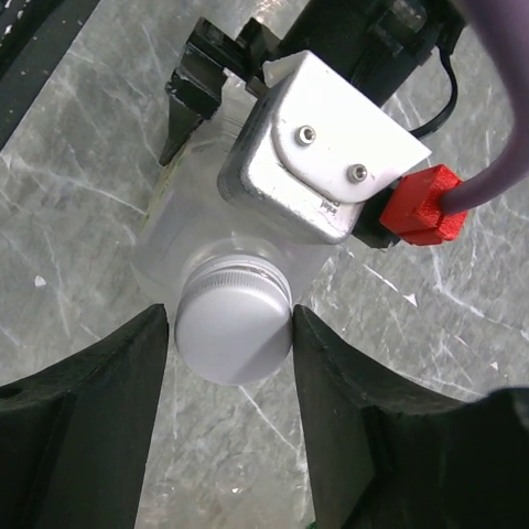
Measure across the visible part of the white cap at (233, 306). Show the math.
Physical size ≈ 4.4 cm
Endpoints: (233, 256), (233, 384)
Apparent size = 384 - 256 = 128 px
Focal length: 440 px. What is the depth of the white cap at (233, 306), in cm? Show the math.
Depth = focal length × physical size / apparent size = 440 × 4.4 / 128 = 15.1 cm
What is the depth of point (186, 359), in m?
0.147
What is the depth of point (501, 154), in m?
0.087
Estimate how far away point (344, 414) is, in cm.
7.2
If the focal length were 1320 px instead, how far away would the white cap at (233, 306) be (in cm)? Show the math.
Depth = focal length × physical size / apparent size = 1320 × 4.4 / 128 = 45.4 cm
